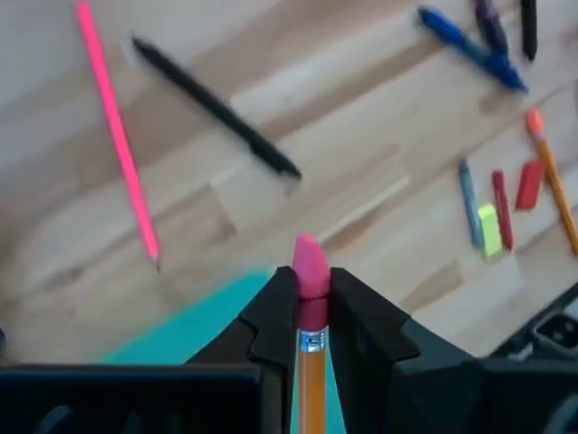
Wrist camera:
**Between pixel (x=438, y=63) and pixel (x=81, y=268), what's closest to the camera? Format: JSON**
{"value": "pixel (x=81, y=268)"}

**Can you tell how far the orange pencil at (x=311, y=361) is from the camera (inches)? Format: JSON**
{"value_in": 4.2}

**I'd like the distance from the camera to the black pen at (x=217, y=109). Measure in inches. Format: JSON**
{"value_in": 10.7}

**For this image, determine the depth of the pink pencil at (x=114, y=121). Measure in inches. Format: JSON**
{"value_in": 9.8}

